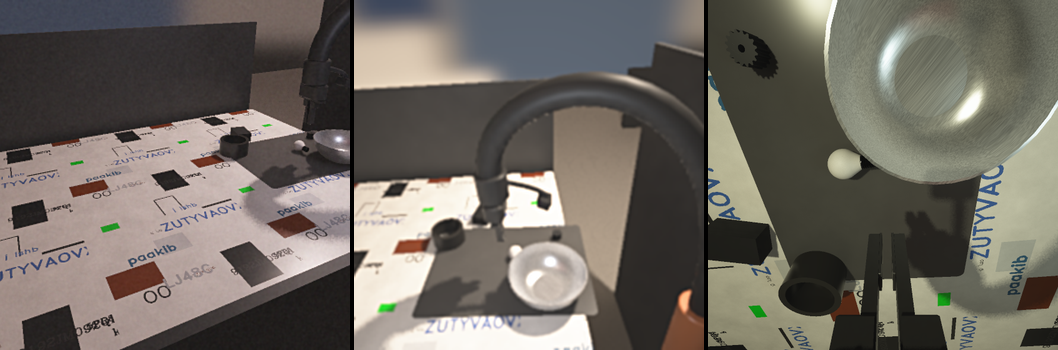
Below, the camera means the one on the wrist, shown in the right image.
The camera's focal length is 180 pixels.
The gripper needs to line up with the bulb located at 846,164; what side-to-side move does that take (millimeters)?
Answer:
44mm to the left
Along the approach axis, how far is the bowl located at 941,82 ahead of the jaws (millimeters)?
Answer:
121mm
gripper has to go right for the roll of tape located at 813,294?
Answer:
Nope
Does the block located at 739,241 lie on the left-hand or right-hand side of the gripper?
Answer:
Left
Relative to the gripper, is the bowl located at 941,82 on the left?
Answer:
Nope
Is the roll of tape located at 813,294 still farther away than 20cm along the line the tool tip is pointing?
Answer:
Nope
